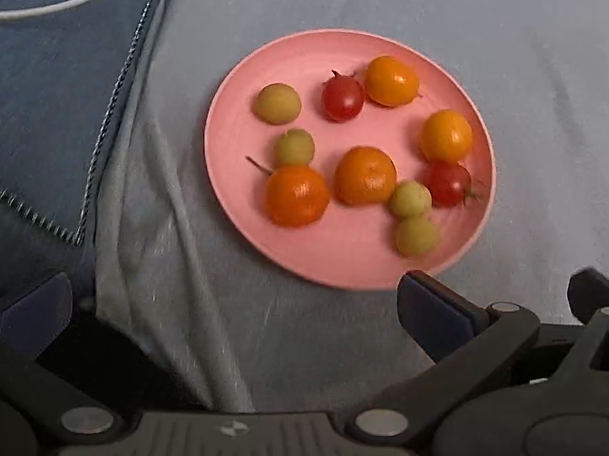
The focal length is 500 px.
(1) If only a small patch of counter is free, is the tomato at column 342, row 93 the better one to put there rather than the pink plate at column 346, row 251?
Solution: Yes.
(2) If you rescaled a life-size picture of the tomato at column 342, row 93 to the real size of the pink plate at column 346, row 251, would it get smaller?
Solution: No.
